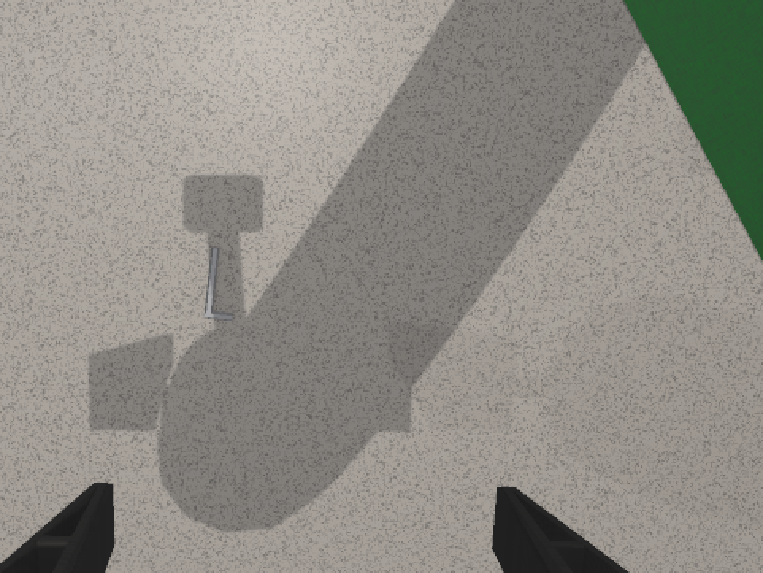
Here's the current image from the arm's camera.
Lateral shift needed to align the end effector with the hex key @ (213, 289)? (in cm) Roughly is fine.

4 cm left

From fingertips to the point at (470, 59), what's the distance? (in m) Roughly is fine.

About 0.29 m

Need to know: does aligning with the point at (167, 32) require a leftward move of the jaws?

Yep

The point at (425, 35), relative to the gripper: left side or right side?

Right

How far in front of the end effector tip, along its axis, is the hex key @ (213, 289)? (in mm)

About 243 mm

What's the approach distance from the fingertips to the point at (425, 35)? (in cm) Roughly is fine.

About 25 cm

